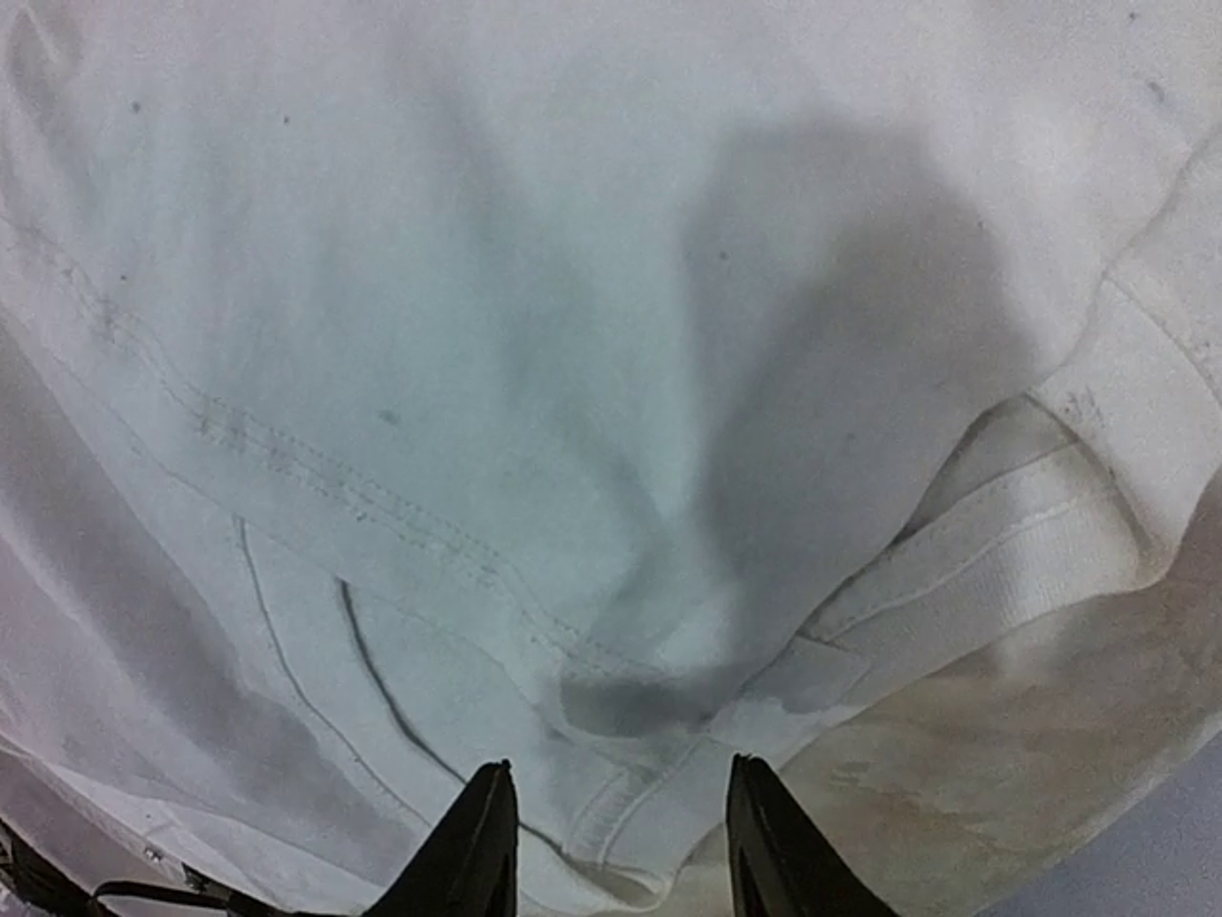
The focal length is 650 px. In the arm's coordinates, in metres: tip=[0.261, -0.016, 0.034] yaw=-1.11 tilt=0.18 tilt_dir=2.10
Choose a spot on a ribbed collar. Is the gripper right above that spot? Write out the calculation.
Ribbed collar: pixel (1032, 535)
Going straight down, the gripper lands at: (645, 677)
Gap right in the image ≈ 0.065 m
Gap up in the image ≈ 0.035 m
Image right, in the arm's axes = (cos(yaw), sin(yaw)) = (cos(-1.11), sin(-1.11)) = (0.445, -0.896)
Image up, in the arm's axes = (-sin(yaw), cos(yaw)) = (0.896, 0.445)
Move = gap right × image right + gap up × image up = 0.065 × (0.445, -0.896) + 0.035 × (0.896, 0.445) = (0.060, -0.043) m
Goal = tip + move = (0.261, -0.016) + (0.060, -0.043) = (0.321, -0.059) m
Distance to move = √(0.060² + (-0.043)²) = 0.074 m
Lined up (within 0.02 m)? 0.074 ≥ 0.02, so no
